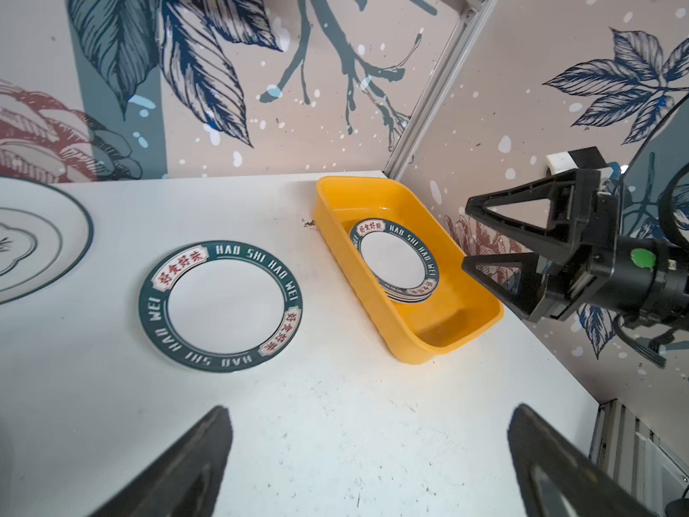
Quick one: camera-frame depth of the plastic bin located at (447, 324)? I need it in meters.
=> 0.513 m
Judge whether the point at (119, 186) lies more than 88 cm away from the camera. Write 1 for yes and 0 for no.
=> 0
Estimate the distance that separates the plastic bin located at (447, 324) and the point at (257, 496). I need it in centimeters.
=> 36.9 cm
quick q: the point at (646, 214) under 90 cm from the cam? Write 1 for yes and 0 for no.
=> 1
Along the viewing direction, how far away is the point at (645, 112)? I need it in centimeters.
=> 43.4 cm
